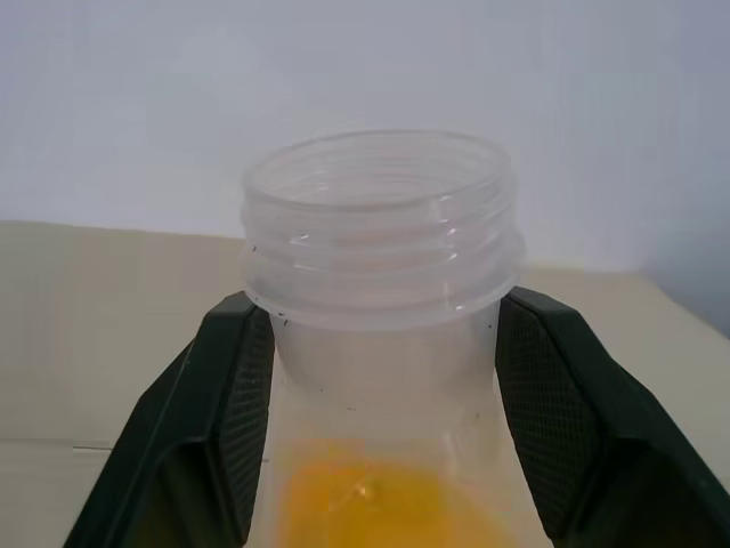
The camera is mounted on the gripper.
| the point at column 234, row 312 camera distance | 7.5 cm. |
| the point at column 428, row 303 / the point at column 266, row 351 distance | 2.9 cm. |
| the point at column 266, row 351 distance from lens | 7.6 cm. |
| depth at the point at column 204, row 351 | 6.8 cm. |
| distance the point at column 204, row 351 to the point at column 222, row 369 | 0.6 cm. |
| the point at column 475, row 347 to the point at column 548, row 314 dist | 1.5 cm. |
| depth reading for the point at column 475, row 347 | 8.3 cm. |
